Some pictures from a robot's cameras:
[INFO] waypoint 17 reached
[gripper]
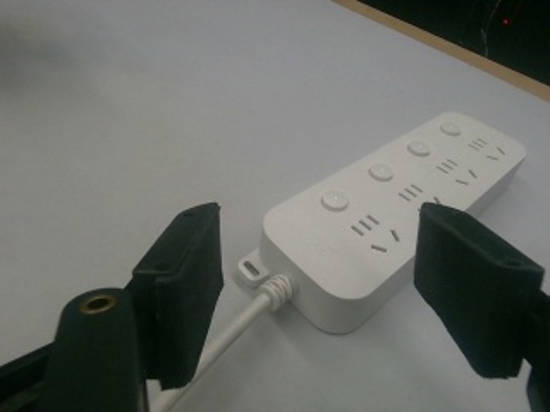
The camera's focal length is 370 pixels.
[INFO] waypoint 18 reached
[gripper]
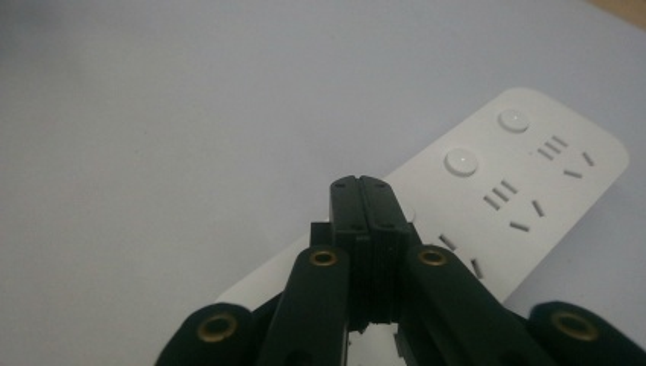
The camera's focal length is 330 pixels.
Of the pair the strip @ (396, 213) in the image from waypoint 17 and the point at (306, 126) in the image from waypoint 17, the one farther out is the point at (306, 126) in the image from waypoint 17.
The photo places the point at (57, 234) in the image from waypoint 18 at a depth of 6.6 inches.
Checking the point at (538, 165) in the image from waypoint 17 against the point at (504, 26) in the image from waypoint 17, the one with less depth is the point at (538, 165) in the image from waypoint 17.
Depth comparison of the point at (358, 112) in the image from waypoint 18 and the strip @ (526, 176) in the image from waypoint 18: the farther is the point at (358, 112) in the image from waypoint 18.
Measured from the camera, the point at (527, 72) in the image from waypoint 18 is 9.3 inches away.
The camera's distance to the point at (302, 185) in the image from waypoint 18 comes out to 7.2 inches.
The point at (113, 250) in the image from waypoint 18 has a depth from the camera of 6.4 inches.
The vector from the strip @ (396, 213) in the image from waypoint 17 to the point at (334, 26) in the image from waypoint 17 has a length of 15.0 inches.
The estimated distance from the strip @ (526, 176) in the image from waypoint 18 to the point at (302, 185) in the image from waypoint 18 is 4.3 inches.
